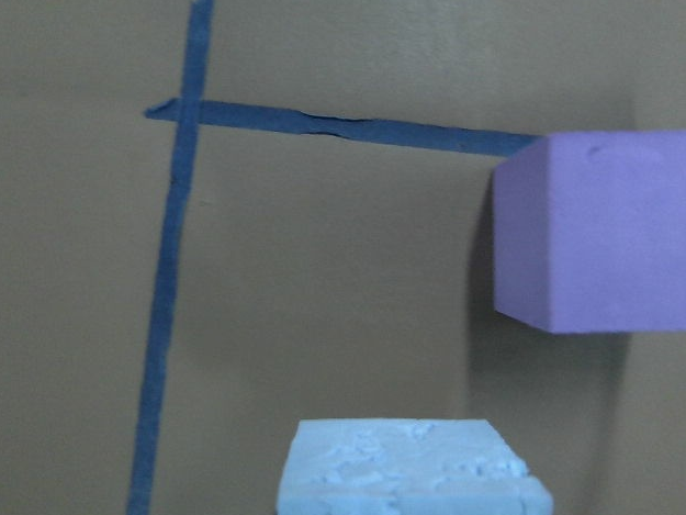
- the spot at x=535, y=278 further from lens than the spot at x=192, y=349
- No
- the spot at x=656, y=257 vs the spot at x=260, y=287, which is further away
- The spot at x=260, y=287
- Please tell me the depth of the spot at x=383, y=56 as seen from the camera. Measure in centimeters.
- 21.0 cm
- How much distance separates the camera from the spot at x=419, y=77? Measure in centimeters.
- 21.0 cm
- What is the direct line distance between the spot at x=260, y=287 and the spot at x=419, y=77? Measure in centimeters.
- 10.9 cm
